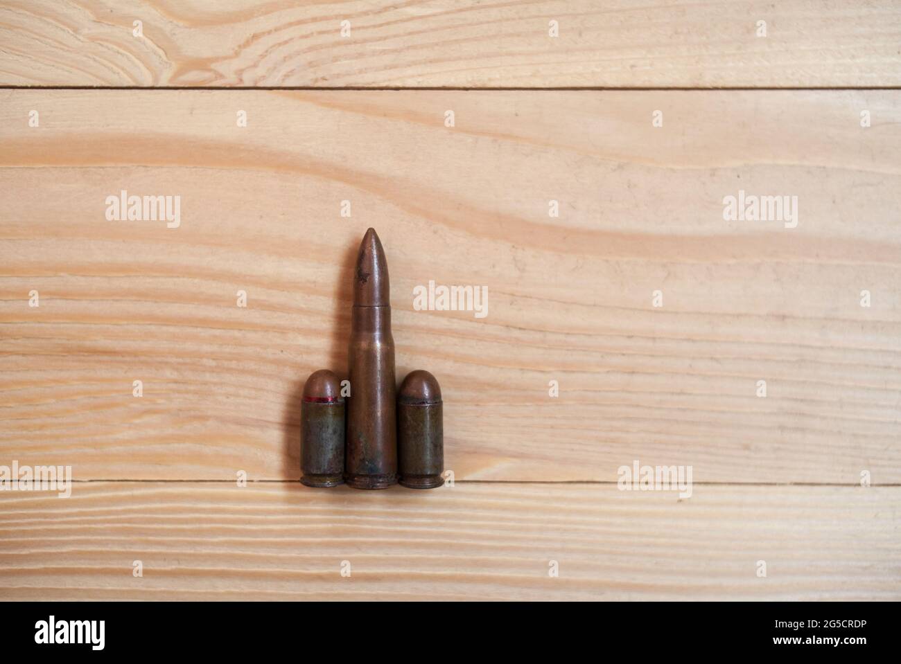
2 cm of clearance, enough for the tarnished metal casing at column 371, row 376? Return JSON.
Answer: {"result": true}
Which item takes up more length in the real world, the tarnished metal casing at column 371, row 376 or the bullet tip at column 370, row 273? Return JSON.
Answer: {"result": "tarnished metal casing"}
